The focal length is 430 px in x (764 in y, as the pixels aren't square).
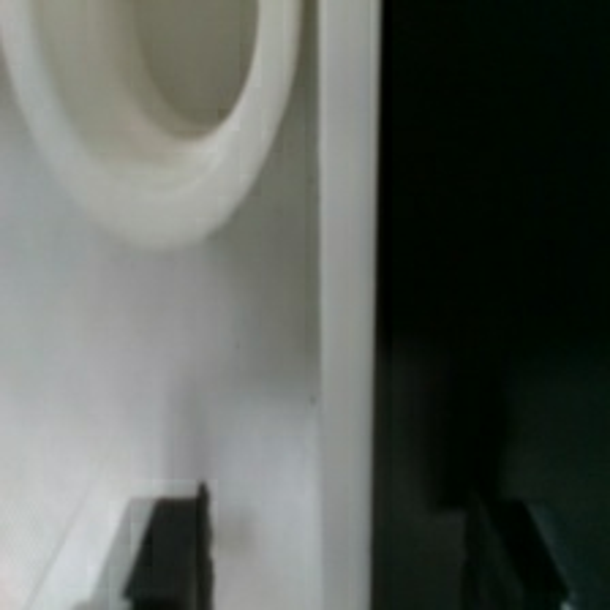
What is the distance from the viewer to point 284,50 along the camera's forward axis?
0.071 metres

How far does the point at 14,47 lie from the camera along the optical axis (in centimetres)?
7.2

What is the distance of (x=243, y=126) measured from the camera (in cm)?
7.4

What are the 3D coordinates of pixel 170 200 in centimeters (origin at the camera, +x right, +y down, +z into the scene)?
(-2.4, -1.0, 7.6)

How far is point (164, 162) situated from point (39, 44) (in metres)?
0.022

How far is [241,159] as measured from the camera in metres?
0.074

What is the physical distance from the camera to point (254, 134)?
7.4 centimetres

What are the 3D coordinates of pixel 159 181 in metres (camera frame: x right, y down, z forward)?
(-0.027, -0.012, 0.077)

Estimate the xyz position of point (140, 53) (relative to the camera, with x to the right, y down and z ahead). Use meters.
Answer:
(-0.035, -0.028, 0.088)

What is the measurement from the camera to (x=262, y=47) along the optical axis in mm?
72

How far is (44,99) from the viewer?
73 millimetres

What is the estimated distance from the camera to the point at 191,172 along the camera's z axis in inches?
3.01

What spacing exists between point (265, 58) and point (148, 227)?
0.026 m

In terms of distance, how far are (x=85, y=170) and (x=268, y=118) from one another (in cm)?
3.2

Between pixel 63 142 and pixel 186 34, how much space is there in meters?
0.027

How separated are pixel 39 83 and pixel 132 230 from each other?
20 millimetres

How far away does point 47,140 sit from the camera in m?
0.074
